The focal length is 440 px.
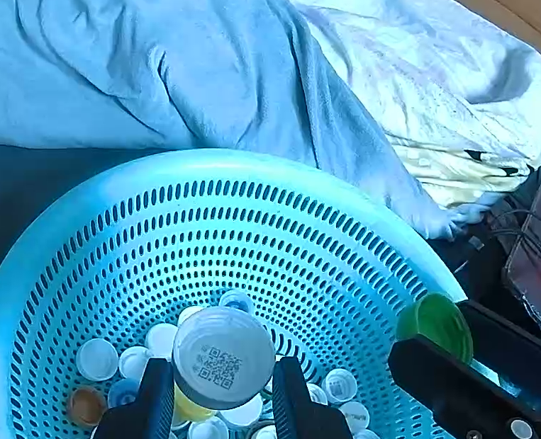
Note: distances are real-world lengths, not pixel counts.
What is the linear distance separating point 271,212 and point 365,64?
317mm

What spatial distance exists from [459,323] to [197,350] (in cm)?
8.9

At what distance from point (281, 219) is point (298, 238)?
0.079ft

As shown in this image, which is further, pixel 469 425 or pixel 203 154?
pixel 203 154

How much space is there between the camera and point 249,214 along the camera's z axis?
376 millimetres

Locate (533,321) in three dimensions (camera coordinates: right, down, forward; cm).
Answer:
(28.0, 9.8, 39.0)

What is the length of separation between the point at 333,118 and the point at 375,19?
0.311 m

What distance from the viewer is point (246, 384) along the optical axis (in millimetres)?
115

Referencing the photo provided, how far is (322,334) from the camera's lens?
394 millimetres

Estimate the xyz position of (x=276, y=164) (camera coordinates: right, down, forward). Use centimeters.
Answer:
(0.5, -4.5, 35.9)

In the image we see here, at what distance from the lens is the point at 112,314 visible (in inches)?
12.84

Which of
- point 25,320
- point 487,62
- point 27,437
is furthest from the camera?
point 487,62

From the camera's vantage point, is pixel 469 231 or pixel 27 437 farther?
pixel 469 231

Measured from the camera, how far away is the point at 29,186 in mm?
408

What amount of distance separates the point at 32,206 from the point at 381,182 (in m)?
0.372

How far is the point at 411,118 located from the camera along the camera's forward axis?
56.1 cm

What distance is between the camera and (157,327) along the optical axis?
13.14 inches

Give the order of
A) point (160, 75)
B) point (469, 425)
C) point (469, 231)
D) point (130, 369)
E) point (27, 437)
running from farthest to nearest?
point (469, 231), point (160, 75), point (130, 369), point (27, 437), point (469, 425)

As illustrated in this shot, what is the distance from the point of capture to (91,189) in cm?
27.6

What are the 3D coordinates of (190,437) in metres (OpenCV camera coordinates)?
(-0.056, 0.158, 0.284)

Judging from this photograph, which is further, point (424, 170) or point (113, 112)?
point (424, 170)

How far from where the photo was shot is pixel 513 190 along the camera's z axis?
0.615m
